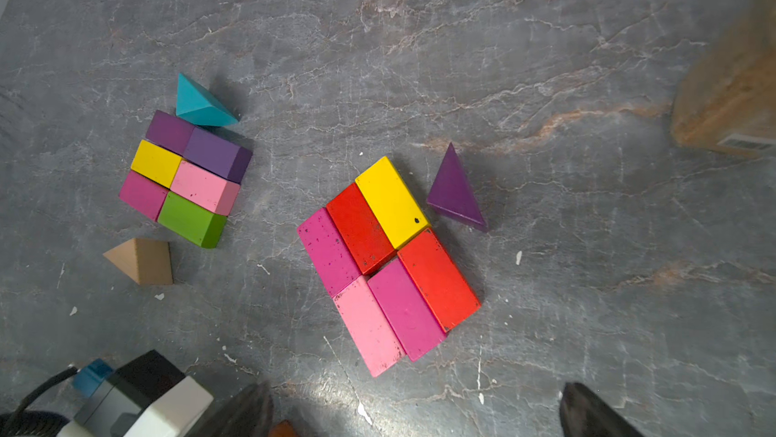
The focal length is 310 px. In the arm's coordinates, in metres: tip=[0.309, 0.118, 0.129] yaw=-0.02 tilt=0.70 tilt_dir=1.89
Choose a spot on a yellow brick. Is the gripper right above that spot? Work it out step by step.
Yellow brick: pixel (402, 219)
Going straight down, the gripper lands at: (465, 337)
Offset right in the picture ~ -0.042 m
Offset up in the picture ~ 0.076 m
Picture right, in the arm's axes = (cos(yaw), sin(yaw)) = (cos(-0.02), sin(-0.02)) = (1.000, -0.020)
Picture up, in the arm's axes = (-sin(yaw), cos(yaw)) = (0.020, 1.000)
Move = offset right * picture right + offset up * picture up = -0.042 * (1.000, -0.020) + 0.076 * (0.020, 1.000) = (-0.040, 0.077) m
Target = tip + move = (0.309, 0.118) + (-0.040, 0.077) = (0.269, 0.195) m
Length of the move = sqrt((-0.040)**2 + 0.077**2) = 0.087 m
Lined up (within 0.02 m)? 0.087 >= 0.02, so no
